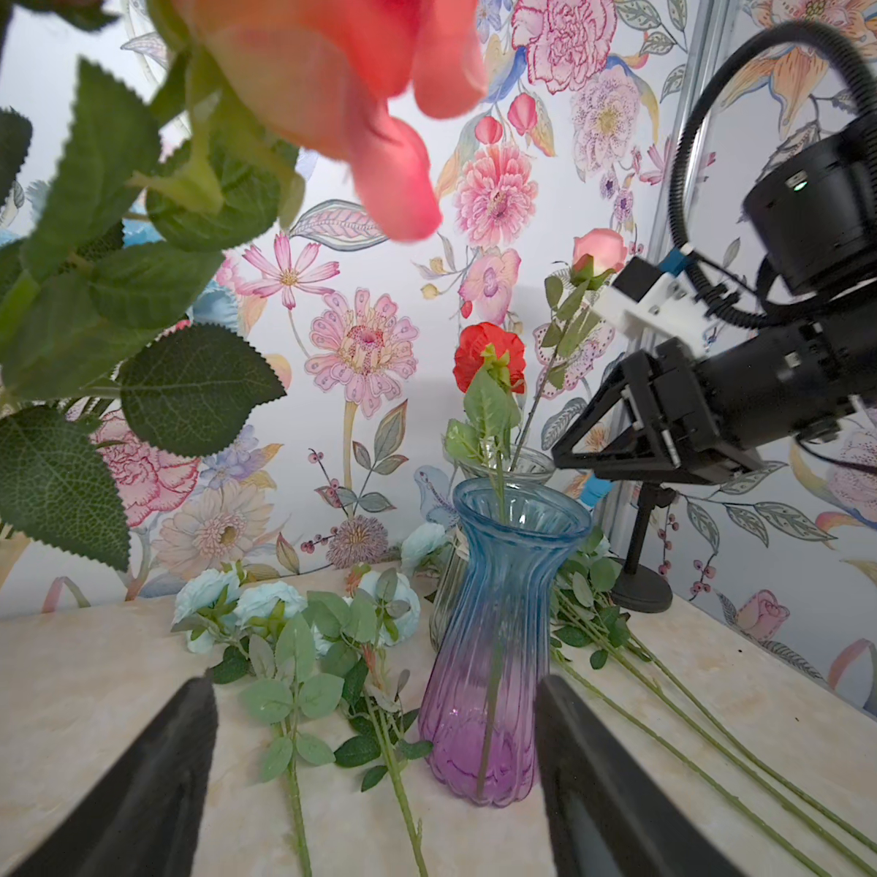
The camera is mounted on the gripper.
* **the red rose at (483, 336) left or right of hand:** right
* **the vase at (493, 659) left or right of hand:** right
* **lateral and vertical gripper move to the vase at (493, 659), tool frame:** right 86 mm and down 219 mm
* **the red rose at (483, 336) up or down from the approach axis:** down
